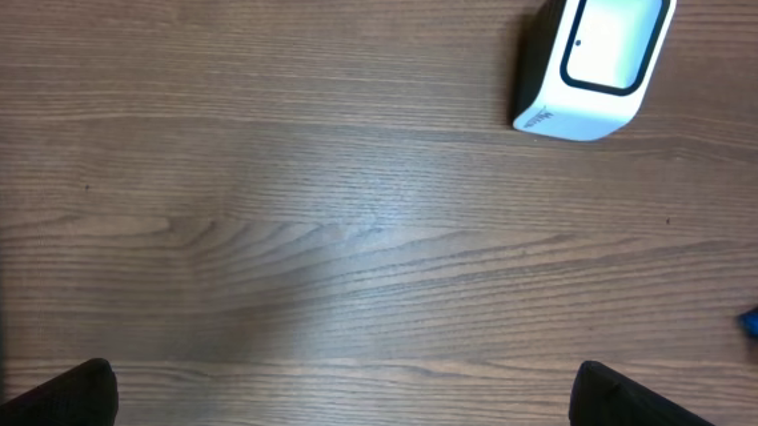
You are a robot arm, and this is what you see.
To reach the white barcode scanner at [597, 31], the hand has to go right.
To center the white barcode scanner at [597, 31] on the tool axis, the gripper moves 20.5 cm right and 6.6 cm up.
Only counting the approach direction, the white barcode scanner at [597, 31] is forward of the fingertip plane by 30.3 cm.
